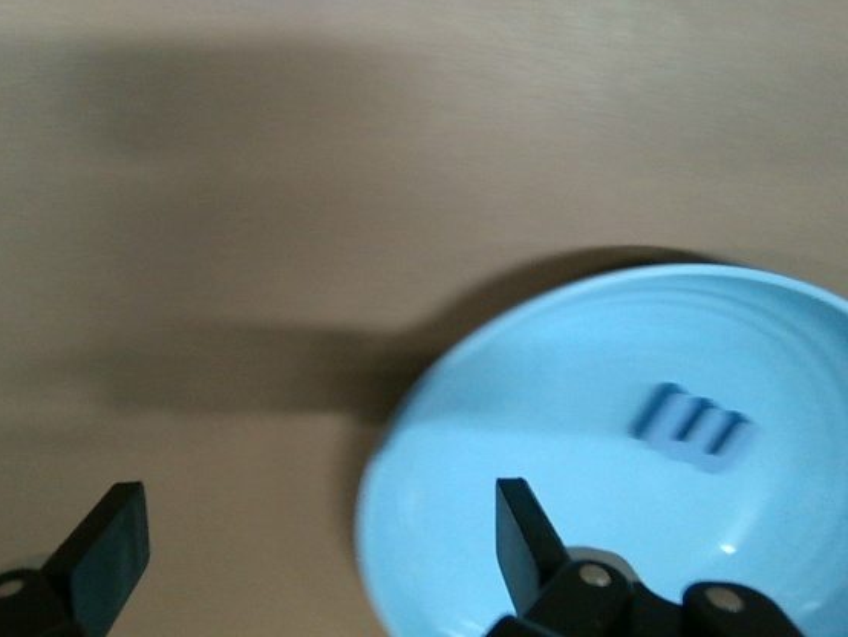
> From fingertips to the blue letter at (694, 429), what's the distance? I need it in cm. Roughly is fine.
Distance from the fingertips to the blue letter at (694, 429): 13 cm.
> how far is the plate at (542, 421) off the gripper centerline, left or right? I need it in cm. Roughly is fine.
Compared with the fingertips, the plate at (542, 421) sits off to the side by 8 cm right.
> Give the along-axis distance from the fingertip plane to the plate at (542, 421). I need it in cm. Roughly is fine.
Looking down the gripper's axis, the fingertips are behind the plate at (542, 421) by 5 cm.
